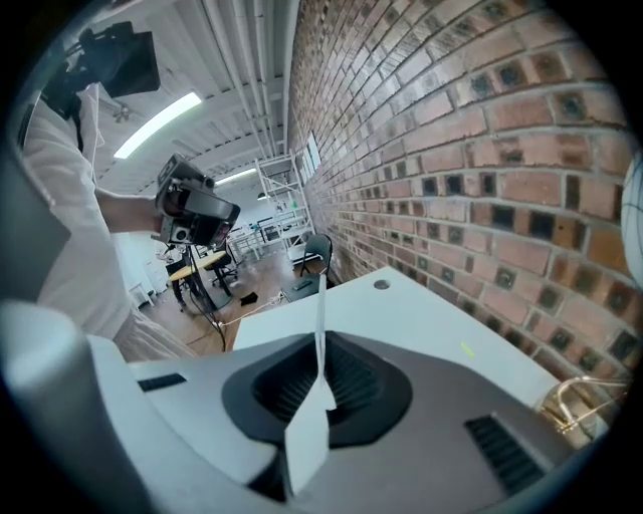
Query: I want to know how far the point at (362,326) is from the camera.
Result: 35.9 centimeters.
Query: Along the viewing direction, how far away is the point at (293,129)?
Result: 161.1 centimeters.
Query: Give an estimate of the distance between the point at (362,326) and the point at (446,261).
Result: 29.4 centimeters.
